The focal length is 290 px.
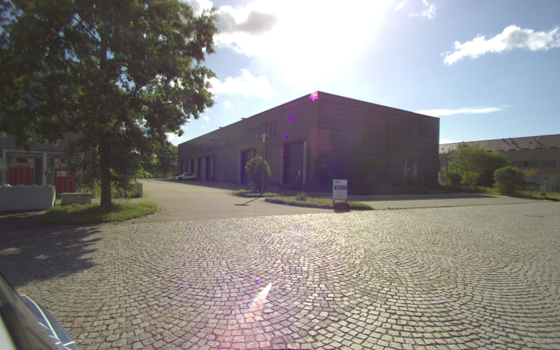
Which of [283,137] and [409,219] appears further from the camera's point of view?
[283,137]

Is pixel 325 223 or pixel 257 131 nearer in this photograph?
pixel 325 223

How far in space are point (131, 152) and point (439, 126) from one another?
43711 mm

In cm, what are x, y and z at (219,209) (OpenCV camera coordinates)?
(-242, 148, 1243)

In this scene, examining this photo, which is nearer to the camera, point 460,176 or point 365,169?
point 365,169

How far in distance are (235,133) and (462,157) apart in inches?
1455

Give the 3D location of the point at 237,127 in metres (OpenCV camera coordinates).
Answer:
(-6.54, -7.71, 49.49)

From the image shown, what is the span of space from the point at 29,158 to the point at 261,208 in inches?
478

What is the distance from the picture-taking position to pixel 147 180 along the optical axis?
11.8m

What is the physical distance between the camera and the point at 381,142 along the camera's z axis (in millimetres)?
36163

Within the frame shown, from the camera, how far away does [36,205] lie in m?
10.5

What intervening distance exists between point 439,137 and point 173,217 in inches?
1691

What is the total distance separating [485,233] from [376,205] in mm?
7939

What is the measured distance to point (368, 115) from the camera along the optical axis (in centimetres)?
3516

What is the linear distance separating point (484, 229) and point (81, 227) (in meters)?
12.1

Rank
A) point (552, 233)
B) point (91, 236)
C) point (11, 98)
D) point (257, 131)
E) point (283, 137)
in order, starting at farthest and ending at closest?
point (257, 131), point (283, 137), point (552, 233), point (11, 98), point (91, 236)

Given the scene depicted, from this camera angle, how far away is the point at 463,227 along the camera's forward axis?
9.80 m

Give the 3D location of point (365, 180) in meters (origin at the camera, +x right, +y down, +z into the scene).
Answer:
(8.77, 0.62, 28.33)

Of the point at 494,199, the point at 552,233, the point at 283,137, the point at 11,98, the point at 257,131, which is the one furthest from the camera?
the point at 257,131

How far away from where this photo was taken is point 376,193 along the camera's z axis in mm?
25479

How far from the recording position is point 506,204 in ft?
69.6

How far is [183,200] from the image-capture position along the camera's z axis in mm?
16309

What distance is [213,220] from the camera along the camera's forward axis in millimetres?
9589
